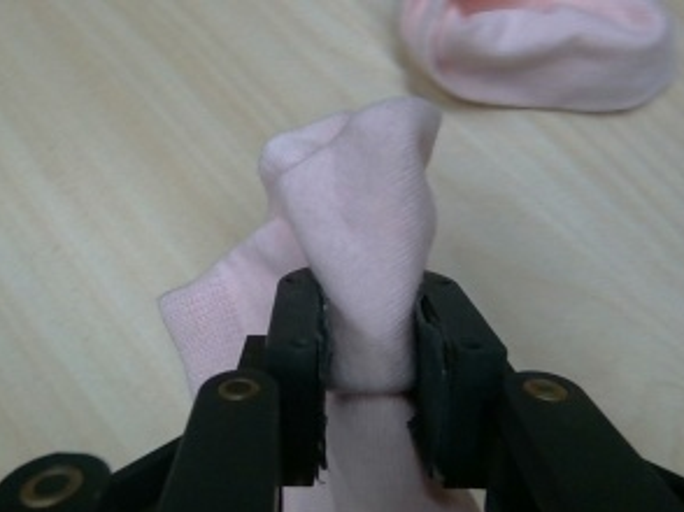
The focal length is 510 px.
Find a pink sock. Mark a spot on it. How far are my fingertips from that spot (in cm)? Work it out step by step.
Where the fingertips would meet: at (360, 308), depth ≈ 11.2 cm
Pink sock: at (573, 54), depth ≈ 17.3 cm
Ahead = object depth − fingertip depth = 17.3 − 11.2 = 6.1 cm
Right of the fingertips ≈ 7.8 cm
Down from the fingertips ≈ -8.4 cm
Total distance = √(ahead² + right² + down²) = √(6.1² + 7.8² + (-8.4)²) = 13.0 cm
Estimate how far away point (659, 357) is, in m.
0.160
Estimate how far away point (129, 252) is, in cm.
18.4
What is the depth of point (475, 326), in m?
0.081
